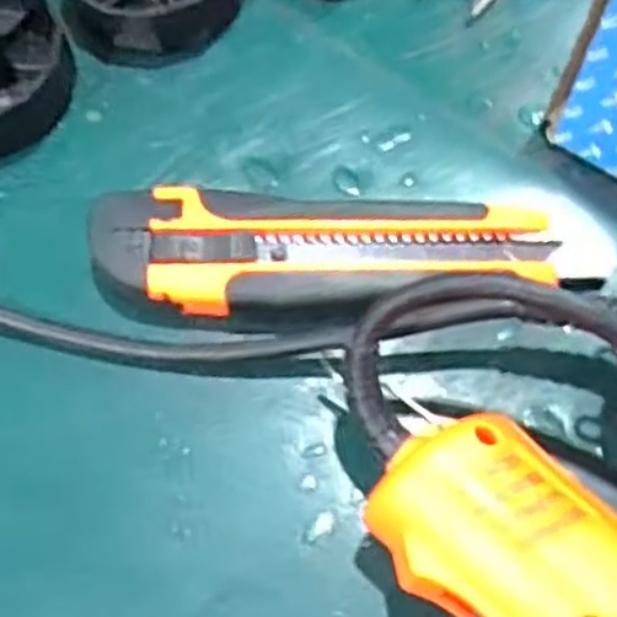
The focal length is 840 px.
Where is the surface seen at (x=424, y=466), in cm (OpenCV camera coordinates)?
(2.9, 3.9, 20.9)

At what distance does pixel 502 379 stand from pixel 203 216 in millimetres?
105

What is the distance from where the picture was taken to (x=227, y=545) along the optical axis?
23.5cm

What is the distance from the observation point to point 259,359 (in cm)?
26.0

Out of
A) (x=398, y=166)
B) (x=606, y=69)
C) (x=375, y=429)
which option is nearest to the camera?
(x=375, y=429)

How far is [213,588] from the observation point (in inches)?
9.05

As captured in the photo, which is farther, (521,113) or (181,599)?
(521,113)

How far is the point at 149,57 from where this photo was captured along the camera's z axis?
31.2 cm

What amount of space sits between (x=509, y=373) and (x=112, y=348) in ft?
0.401

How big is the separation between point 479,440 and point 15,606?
13.3cm

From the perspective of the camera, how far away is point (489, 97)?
29.8 cm

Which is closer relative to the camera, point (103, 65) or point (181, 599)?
point (181, 599)

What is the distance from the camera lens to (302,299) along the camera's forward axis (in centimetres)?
26.2

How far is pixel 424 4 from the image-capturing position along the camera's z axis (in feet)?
1.057

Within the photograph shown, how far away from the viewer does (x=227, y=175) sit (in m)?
0.288

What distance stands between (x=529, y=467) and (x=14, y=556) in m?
0.142

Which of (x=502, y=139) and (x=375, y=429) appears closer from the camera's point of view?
(x=375, y=429)

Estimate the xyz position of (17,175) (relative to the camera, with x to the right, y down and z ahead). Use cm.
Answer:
(-9.9, -4.5, 29.1)

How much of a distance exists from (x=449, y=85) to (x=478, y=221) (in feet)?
0.205

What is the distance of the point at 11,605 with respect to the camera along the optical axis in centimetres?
22.8

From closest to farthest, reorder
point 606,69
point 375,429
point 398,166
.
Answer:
point 375,429 → point 606,69 → point 398,166

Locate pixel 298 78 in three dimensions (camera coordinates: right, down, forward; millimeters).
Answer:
(-4, -83, 307)
